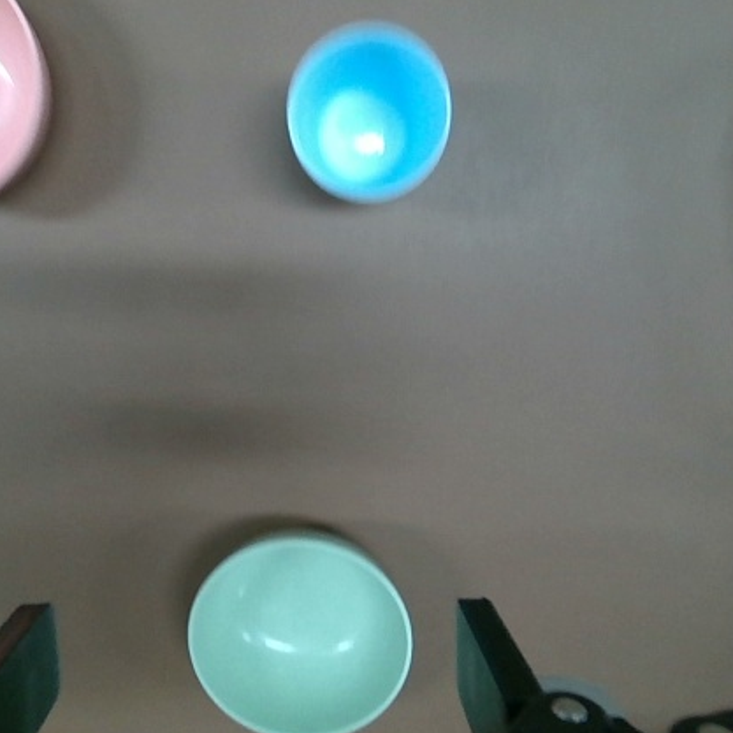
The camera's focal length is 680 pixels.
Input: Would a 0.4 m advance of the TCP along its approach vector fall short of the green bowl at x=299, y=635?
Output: no
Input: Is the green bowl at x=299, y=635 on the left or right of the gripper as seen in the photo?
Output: Should be right.
